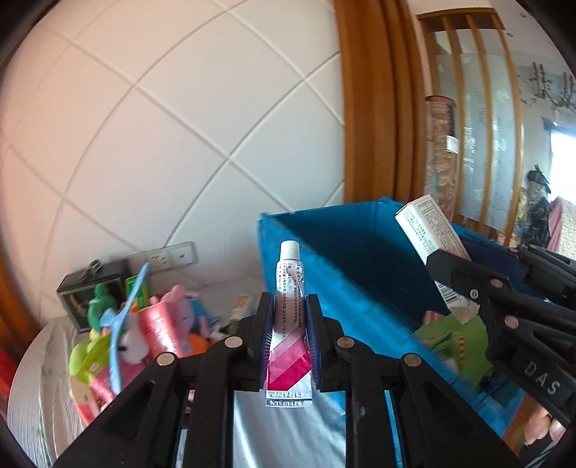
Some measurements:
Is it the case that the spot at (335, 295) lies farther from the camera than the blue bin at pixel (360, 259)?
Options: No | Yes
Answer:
No
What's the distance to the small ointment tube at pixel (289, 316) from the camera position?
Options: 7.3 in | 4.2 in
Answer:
4.2 in
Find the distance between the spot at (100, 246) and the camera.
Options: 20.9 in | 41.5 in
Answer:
20.9 in
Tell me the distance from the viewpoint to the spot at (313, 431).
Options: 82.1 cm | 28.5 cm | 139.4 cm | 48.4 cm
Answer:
28.5 cm
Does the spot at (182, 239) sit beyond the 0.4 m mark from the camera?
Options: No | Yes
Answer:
Yes
